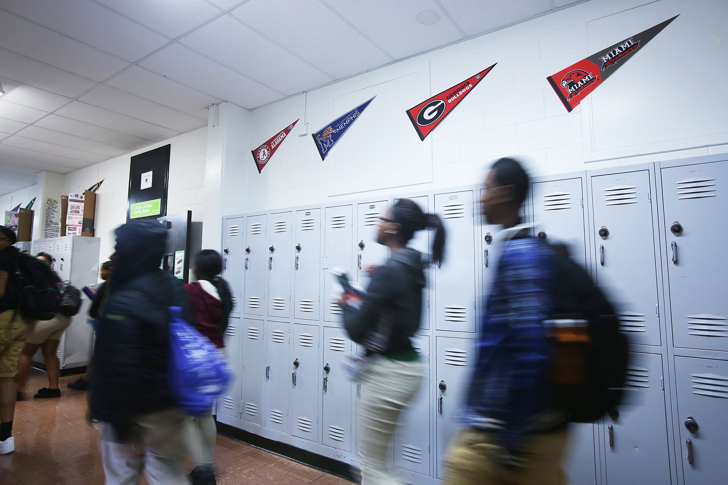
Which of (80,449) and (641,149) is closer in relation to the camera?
(641,149)

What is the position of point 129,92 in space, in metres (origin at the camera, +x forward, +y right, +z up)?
(4.06, -2.47, 1.58)

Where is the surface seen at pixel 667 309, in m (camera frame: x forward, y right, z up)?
(1.98, 1.56, -0.35)

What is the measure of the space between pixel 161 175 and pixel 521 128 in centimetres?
472

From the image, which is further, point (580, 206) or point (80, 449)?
point (80, 449)

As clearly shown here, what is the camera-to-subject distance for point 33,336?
427 cm

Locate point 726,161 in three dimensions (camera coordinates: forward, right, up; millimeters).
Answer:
(1906, 1793, 400)

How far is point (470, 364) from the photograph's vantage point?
2.42 m

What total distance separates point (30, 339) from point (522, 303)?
534cm

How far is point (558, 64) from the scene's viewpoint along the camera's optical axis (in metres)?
2.65

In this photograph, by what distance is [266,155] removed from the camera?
4227 mm

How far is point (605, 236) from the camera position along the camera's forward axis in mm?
2162

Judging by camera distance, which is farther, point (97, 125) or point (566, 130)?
point (97, 125)

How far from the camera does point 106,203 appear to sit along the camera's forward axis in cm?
623

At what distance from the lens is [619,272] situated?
2.11m

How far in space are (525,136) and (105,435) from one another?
2894 millimetres

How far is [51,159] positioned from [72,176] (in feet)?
2.58

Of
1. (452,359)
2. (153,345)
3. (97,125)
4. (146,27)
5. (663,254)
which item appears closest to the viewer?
(153,345)

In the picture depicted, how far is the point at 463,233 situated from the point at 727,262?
51.4 inches

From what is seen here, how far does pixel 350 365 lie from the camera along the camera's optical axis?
8.89 feet

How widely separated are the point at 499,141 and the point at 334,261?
1.54m

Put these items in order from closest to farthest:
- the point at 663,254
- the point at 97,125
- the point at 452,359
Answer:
1. the point at 663,254
2. the point at 452,359
3. the point at 97,125

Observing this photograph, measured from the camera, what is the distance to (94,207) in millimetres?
6426
